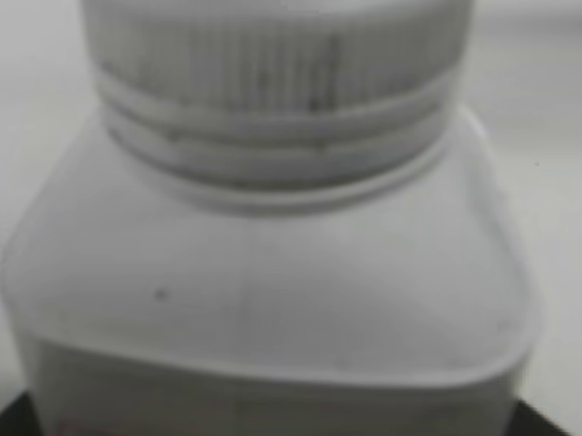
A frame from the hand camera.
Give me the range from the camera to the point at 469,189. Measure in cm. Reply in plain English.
From the lens, the point at 469,189 is about 22cm away.
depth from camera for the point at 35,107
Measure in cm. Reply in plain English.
The distance between the lens and the point at 35,107 is 26cm.
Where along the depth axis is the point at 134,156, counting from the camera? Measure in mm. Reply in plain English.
Measured from the camera, the point at 134,156 is 234mm away.
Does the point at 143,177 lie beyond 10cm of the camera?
Yes.
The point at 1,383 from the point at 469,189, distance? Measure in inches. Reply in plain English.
The actual distance between the point at 1,383 and the point at 469,189 is close to 6in.
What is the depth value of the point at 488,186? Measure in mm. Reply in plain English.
Along the camera's viewing axis, the point at 488,186 is 218mm out.
